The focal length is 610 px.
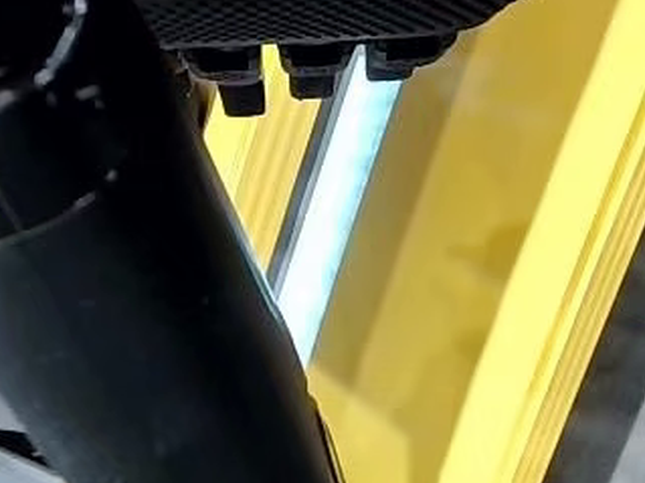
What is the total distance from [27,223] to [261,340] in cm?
3.0

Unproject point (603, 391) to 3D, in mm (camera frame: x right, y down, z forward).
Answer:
(352, 190, 815)

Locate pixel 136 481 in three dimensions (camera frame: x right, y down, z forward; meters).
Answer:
(-0.022, 0.028, 0.070)

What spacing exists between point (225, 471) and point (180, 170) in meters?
0.037

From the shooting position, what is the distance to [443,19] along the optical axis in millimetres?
78

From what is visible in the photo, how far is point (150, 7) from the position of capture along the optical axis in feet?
0.228

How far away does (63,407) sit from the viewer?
0.064m

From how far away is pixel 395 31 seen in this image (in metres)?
0.082

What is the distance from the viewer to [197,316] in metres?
0.066

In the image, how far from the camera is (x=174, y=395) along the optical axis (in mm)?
67

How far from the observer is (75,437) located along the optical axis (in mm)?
66

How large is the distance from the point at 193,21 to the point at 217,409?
0.155 ft

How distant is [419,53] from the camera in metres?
0.111

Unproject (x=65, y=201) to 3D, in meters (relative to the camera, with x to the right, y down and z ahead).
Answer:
(-0.024, -0.004, 0.055)

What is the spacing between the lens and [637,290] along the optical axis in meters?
0.820
